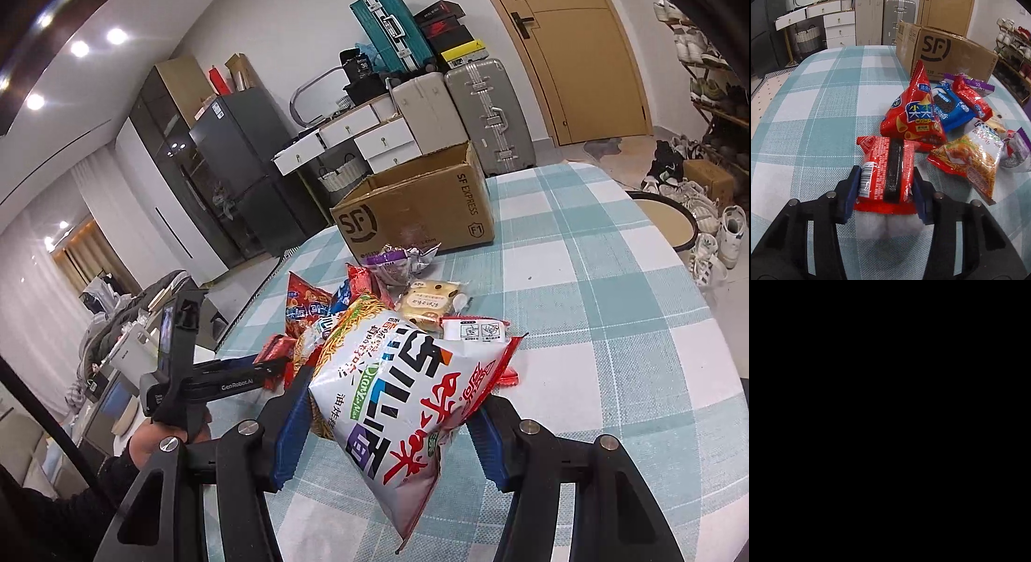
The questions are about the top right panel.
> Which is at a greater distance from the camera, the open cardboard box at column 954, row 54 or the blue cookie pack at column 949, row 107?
I think the open cardboard box.
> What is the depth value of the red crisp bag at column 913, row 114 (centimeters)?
It's roughly 15 centimeters from the lens.
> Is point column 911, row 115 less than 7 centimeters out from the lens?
no
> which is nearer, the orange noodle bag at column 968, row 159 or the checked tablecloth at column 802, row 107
The orange noodle bag is the nearer one.
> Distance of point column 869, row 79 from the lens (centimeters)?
Roughly 29 centimeters.
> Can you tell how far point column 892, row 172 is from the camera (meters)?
I'd estimate 0.11 meters.
